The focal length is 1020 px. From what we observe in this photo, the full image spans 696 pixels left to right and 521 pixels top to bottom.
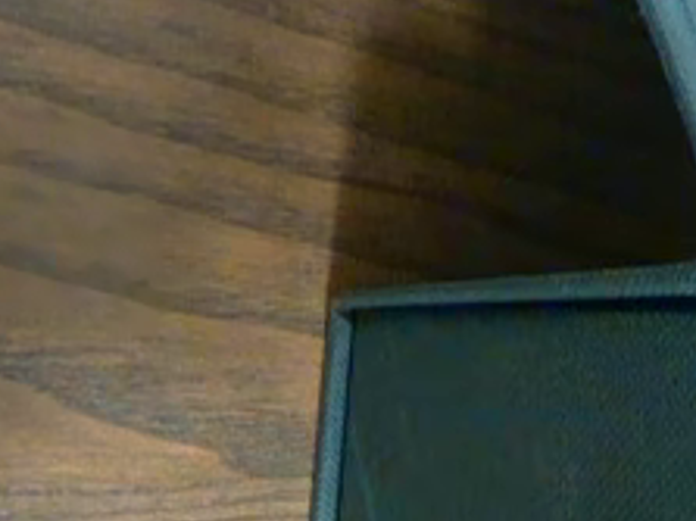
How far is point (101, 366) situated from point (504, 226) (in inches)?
2.96

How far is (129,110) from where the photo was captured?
149mm

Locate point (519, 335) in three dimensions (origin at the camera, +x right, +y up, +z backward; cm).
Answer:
(2.1, -0.9, -12.3)

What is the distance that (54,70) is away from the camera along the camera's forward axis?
0.474 feet

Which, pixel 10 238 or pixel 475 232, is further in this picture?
pixel 475 232

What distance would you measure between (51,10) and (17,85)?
0.012m

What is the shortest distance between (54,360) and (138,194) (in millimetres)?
27

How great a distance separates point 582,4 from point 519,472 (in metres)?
0.107

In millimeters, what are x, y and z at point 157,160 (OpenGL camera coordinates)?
(-28, 15, -151)

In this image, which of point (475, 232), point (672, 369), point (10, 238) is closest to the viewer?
point (672, 369)

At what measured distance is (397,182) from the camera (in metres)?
0.171

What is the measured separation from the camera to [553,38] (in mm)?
188

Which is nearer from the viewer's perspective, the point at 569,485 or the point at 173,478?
the point at 569,485

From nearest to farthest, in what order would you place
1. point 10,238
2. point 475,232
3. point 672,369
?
point 672,369, point 10,238, point 475,232

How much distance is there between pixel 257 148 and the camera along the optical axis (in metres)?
0.159

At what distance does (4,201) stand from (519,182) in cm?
8.9

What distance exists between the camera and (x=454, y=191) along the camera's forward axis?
17.6cm

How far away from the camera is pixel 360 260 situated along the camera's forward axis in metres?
0.167

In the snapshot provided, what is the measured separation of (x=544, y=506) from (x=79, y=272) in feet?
0.239

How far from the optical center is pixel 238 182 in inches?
6.19

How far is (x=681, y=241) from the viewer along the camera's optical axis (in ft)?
0.656

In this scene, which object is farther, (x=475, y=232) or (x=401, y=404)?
(x=475, y=232)

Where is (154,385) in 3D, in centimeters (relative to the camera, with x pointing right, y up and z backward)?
(-2.8, -1.8, -15.0)
